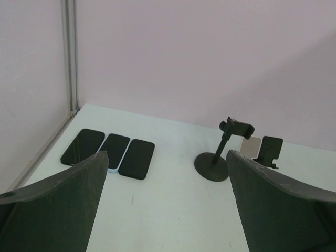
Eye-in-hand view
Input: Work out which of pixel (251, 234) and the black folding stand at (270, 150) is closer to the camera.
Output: Pixel (251, 234)
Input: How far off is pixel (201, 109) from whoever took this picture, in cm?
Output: 78.2 centimetres
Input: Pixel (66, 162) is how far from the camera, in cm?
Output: 51.9 centimetres
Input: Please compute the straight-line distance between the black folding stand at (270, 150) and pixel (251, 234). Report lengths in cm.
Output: 57.9 centimetres
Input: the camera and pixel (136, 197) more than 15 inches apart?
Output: Yes
